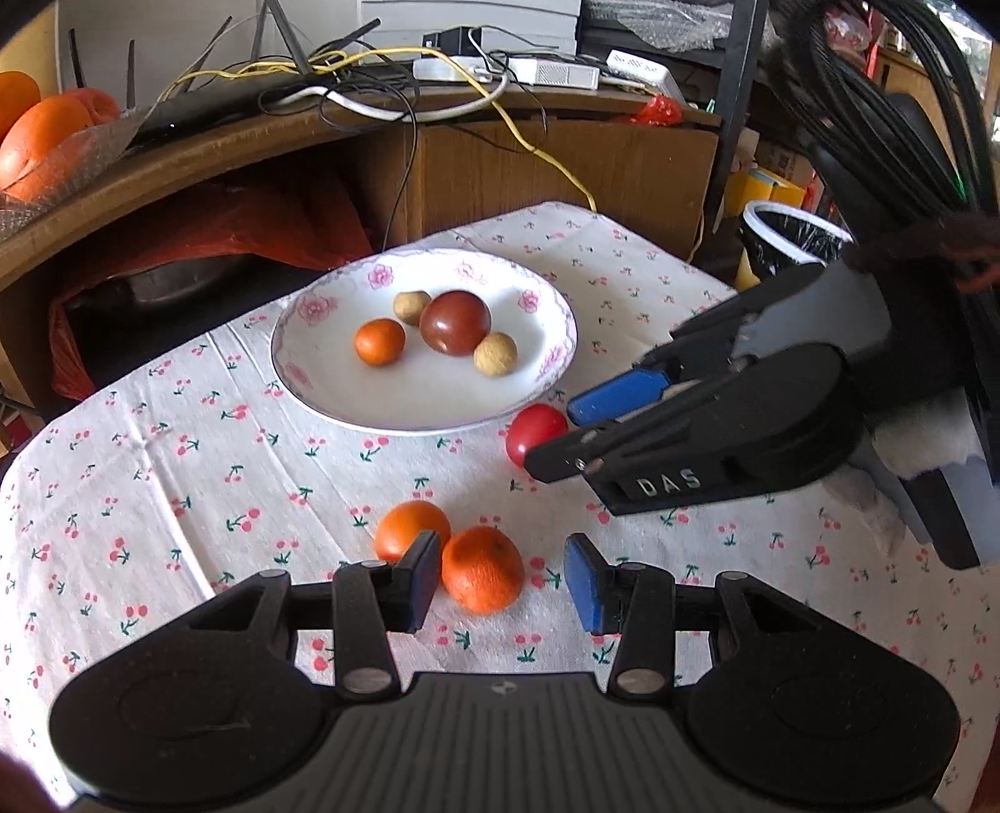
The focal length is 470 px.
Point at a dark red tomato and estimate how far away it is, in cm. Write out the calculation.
Pixel: (536, 424)
Opposite edges: (506, 452), (558, 410)
Apparent size = √((558 − 506)² + (452 − 410)²) = 67 px
Physical size ≈ 3.2 cm
Depth = focal length × physical size ÷ apparent size = 470 × 3.2 ÷ 67 = 22.4 cm
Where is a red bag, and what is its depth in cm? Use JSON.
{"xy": [289, 210], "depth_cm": 38.7}
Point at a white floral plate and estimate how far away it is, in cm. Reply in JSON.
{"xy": [425, 393], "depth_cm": 25.3}
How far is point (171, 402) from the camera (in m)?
0.238
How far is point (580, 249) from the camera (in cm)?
38.5
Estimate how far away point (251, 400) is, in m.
0.246
